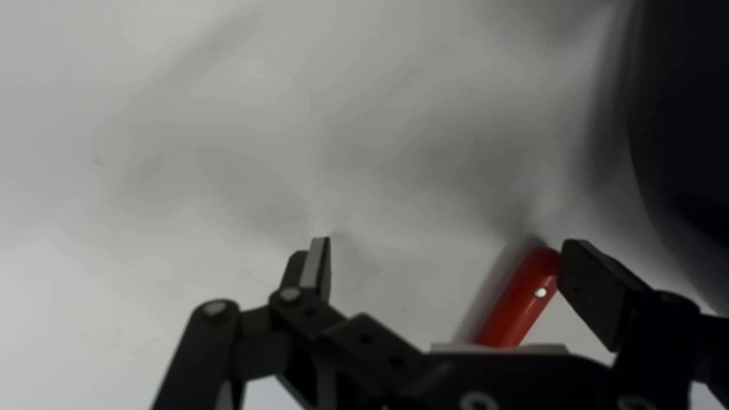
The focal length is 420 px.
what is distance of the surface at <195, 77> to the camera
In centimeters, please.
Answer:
The camera is 14.8 cm from the surface at <195, 77>.
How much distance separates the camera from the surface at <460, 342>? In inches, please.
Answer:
I'd estimate 7.3 in.
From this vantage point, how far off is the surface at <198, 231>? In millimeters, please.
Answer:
163 mm.
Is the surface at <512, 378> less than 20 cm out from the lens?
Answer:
yep
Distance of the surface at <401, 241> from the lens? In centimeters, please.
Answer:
About 17.0 cm.
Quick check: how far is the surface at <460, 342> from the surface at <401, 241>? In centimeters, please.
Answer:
Just about 5.5 cm.
